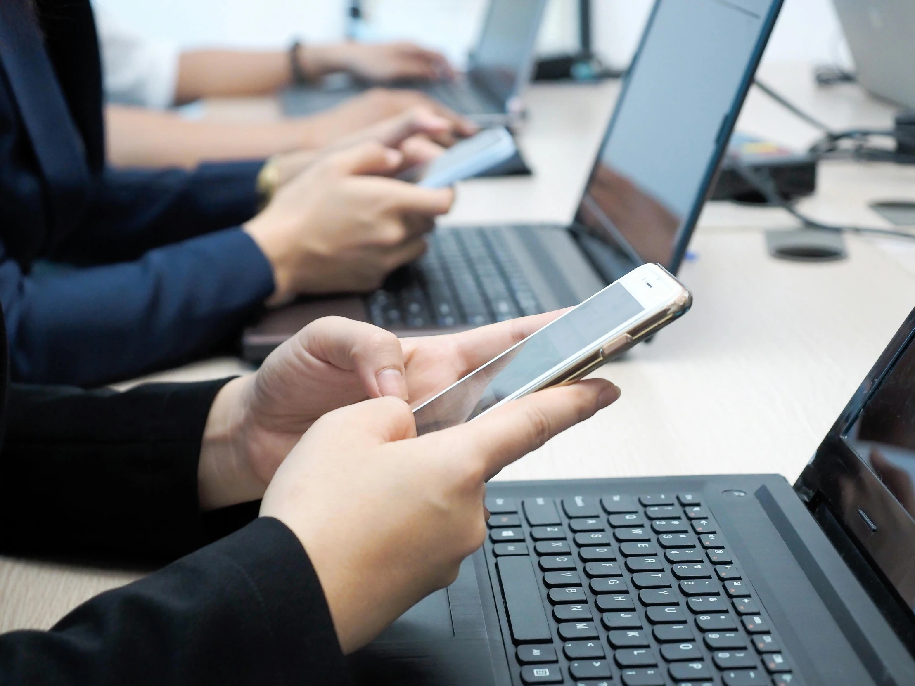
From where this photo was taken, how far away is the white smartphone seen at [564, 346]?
Roughly 649 mm from the viewpoint.
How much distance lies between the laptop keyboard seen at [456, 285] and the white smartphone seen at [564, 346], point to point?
About 313 mm, straight-line.
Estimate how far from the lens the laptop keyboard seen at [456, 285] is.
The camera is 955 mm from the laptop keyboard seen at [456, 285].
